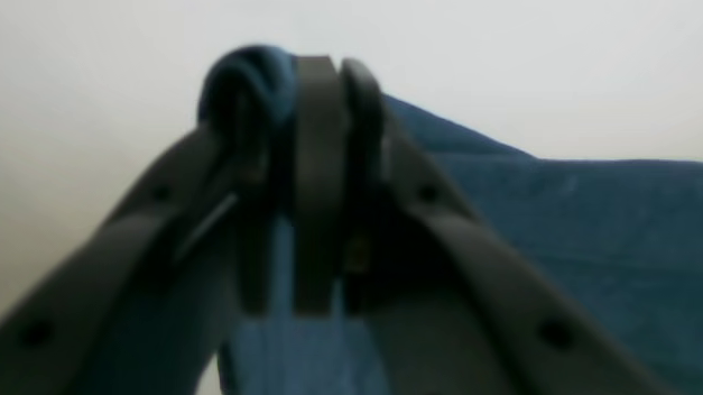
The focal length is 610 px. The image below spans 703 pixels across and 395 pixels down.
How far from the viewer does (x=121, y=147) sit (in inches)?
22.08

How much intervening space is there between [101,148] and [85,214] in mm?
88

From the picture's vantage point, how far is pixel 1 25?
467mm

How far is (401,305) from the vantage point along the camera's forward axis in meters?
0.093

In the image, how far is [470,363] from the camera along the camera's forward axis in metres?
0.071

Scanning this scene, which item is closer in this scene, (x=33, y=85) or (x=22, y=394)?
(x=22, y=394)

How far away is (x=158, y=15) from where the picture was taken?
0.489 meters

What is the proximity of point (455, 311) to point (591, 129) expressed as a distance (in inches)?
25.42

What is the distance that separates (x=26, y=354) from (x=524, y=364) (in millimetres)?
48

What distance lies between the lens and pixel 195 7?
49.1cm

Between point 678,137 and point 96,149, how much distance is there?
2.031 feet

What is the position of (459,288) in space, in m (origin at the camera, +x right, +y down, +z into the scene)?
(0.012, 0.011, 0.075)

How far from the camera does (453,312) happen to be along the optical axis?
0.076 meters

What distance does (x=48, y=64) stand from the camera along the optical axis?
0.494m

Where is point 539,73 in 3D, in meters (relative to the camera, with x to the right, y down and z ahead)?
(0.184, -0.123, 0.608)

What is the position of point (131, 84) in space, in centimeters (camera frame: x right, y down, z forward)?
(-19.6, -10.0, 52.1)

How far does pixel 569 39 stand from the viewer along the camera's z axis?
23.26 inches

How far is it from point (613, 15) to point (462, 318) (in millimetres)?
592

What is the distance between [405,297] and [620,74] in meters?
0.615
